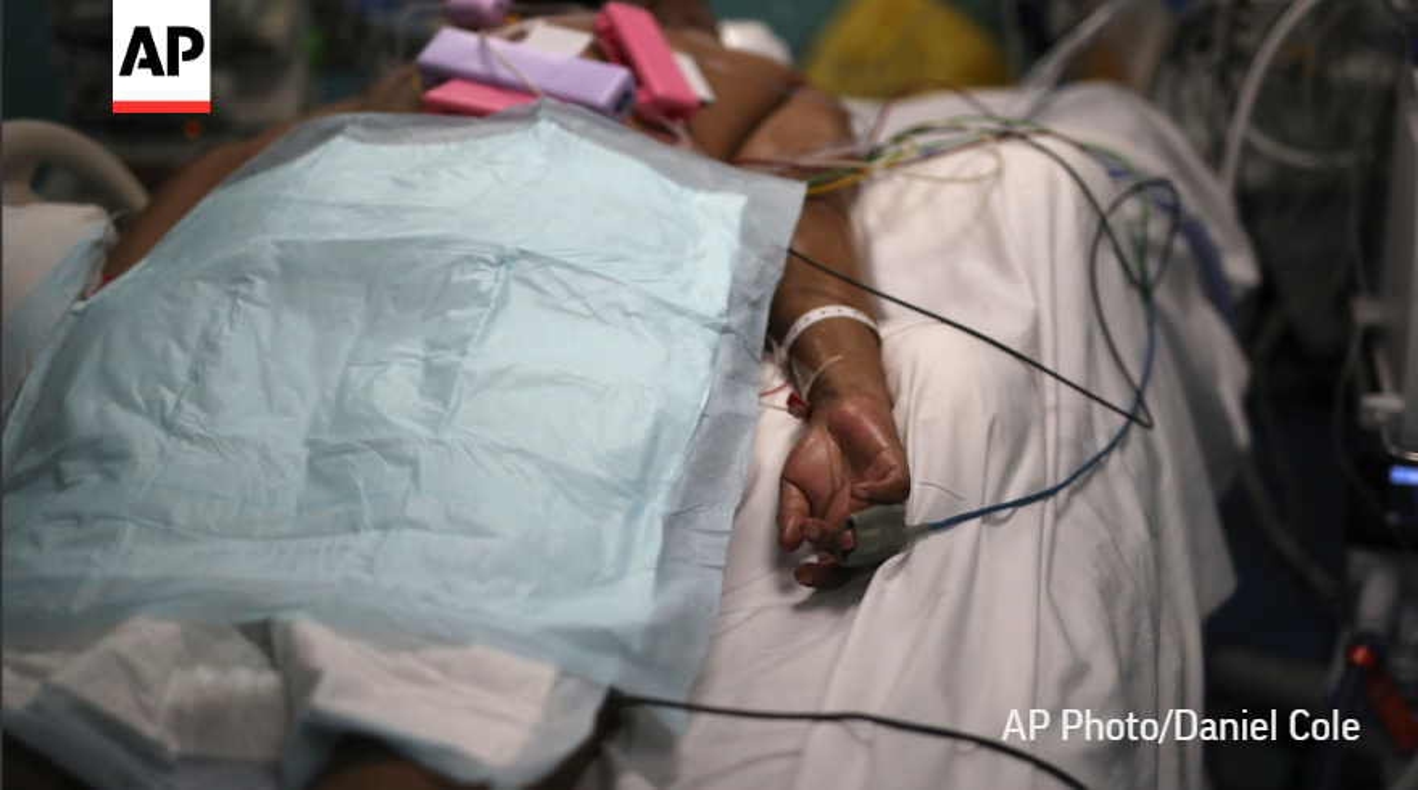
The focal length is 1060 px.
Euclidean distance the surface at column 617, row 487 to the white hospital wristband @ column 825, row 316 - 0.30 m
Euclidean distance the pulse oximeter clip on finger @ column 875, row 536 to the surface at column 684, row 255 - 0.29 m
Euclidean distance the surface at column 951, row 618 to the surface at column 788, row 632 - 0.11 m
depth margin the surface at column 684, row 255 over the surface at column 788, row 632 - 0.12 m
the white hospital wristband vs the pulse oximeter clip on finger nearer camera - the pulse oximeter clip on finger
